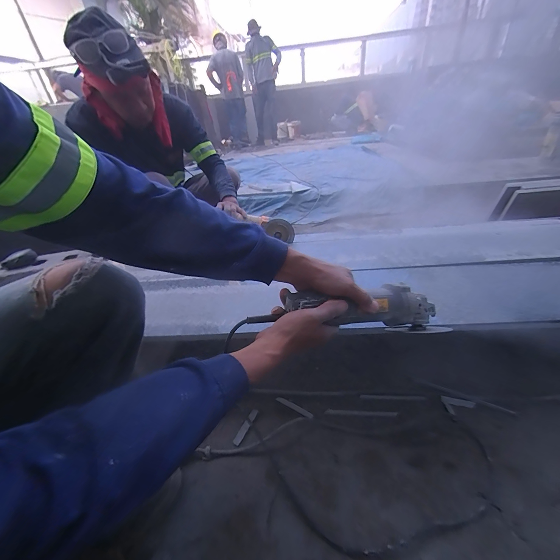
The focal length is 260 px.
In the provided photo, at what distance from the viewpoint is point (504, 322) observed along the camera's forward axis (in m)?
0.49

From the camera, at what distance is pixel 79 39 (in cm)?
64.0

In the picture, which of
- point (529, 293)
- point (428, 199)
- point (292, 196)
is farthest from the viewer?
point (292, 196)

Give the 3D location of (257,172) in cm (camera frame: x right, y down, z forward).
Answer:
(-23.0, -108.0, 262.2)

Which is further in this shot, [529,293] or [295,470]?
[529,293]

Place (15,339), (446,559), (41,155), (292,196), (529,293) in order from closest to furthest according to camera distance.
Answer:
(41,155), (15,339), (446,559), (529,293), (292,196)

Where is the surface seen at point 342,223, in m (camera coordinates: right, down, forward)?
(0.373, -0.337, 1.559)

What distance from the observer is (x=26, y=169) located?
8.57 inches

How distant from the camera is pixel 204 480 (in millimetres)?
488

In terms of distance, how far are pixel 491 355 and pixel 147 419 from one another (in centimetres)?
72.3

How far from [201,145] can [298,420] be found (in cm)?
101.5

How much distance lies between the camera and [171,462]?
23.6 cm

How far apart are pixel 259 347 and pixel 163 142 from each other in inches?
34.56

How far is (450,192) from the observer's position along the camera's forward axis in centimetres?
150.0

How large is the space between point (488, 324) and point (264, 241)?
1.467 ft

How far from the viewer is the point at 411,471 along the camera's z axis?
0.48 m

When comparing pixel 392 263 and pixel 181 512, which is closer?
pixel 181 512

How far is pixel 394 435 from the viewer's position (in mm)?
533

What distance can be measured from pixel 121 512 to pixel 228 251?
276mm

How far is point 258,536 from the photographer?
0.43 m

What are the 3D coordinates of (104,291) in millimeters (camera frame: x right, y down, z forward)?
(-223, 14, 331)

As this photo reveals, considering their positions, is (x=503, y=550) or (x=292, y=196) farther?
(x=292, y=196)

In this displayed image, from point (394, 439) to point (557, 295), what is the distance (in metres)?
0.45
